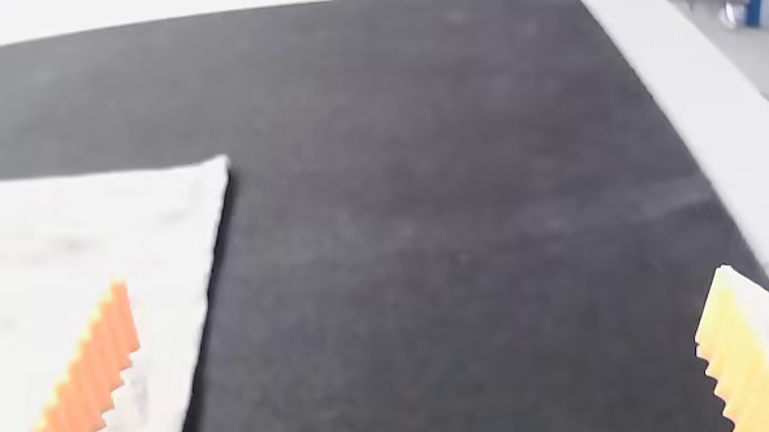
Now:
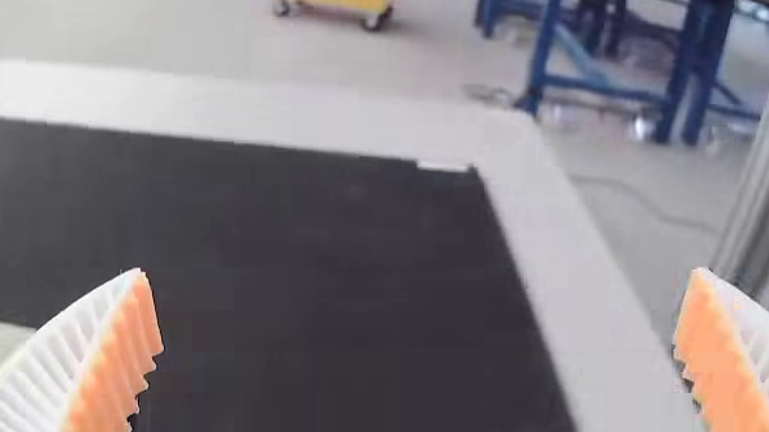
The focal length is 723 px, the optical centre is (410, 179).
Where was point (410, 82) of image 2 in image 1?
out of view
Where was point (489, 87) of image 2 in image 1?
out of view
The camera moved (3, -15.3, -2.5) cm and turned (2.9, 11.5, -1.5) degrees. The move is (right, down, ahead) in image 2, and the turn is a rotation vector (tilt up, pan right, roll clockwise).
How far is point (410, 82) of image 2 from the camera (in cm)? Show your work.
In image 1: out of view, so can't triangulate
Estimated depth ~ 318.7 cm
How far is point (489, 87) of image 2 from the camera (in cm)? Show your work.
In image 1: out of view, so can't triangulate
Estimated depth ~ 325.9 cm
